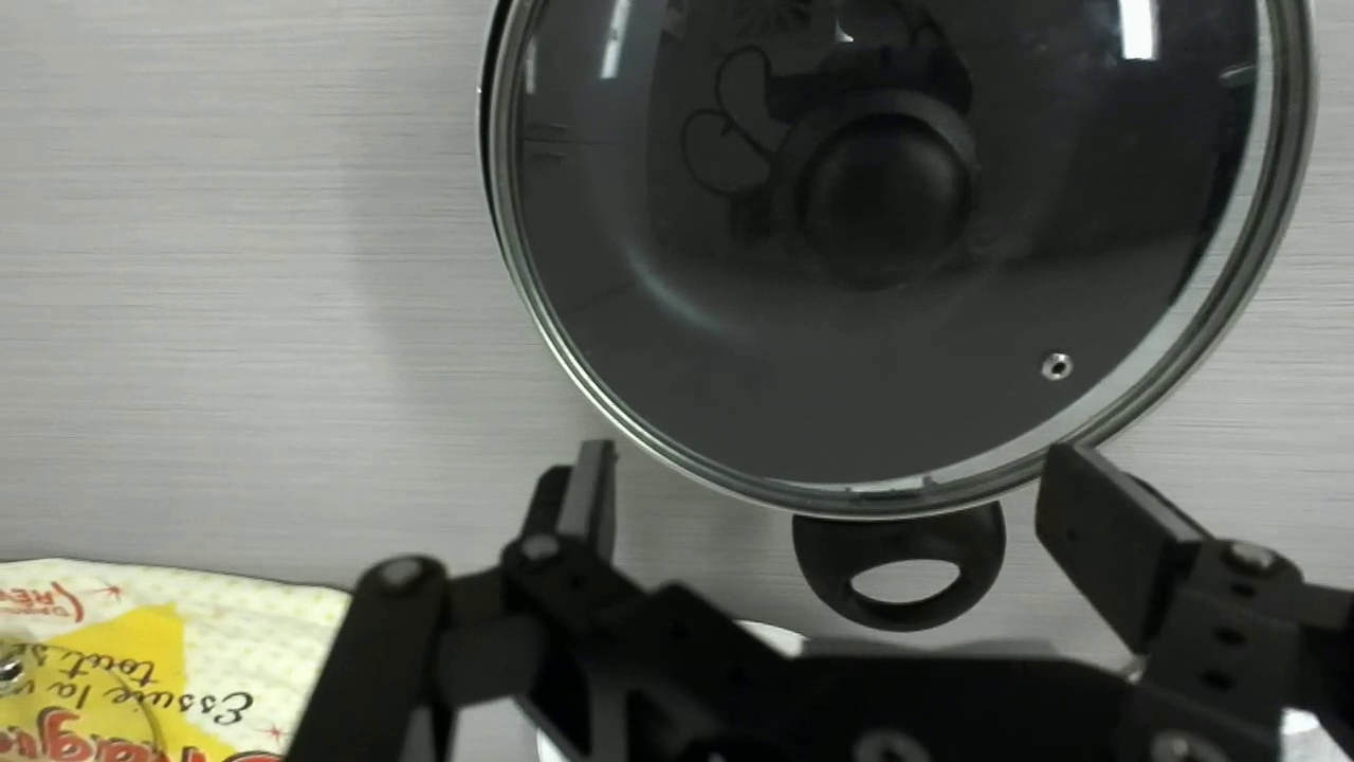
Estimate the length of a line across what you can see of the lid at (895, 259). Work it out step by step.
Actual size ≈ 25.0 cm
Edge pixels: (506, 259), (1272, 259)
Apparent size = 1272 - 506 = 766 px
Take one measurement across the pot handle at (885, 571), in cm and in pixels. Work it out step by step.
Actual size ≈ 8.5 cm
Edge pixels: (805, 577), (1002, 563)
Apparent size = sqrt((1002 - 805)^2 + (577 - 563)^2) = 197 px
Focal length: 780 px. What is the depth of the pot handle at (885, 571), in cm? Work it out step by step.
Distance from the camera = focal length * actual size / apparent size = 780 * 8.5 / 197 = 33.7 cm
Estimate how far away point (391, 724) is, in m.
0.083
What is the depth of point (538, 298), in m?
0.292
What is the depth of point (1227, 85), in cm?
24.4
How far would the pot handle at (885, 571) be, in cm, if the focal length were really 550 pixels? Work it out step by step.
Distance from the camera = focal length * actual size / apparent size = 550 * 8.5 / 197 = 23.7 cm
